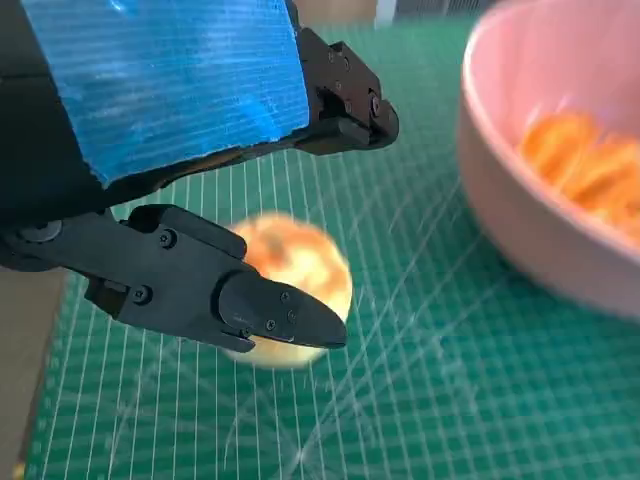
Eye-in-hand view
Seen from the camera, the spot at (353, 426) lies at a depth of 19.1 centimeters.
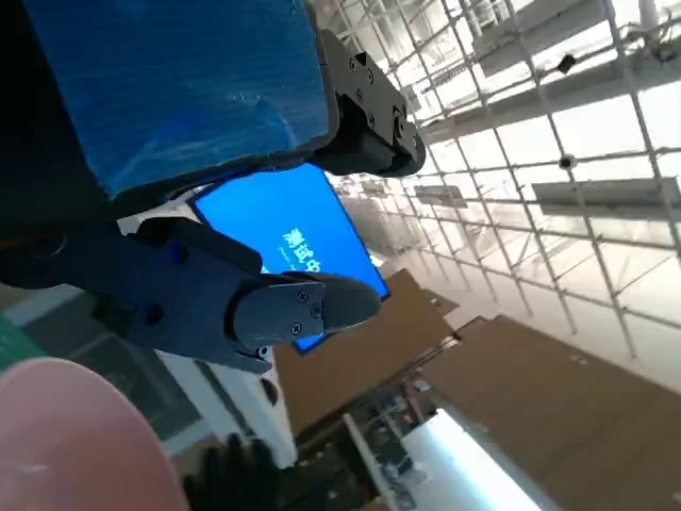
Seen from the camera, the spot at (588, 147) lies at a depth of 264.7 centimeters.
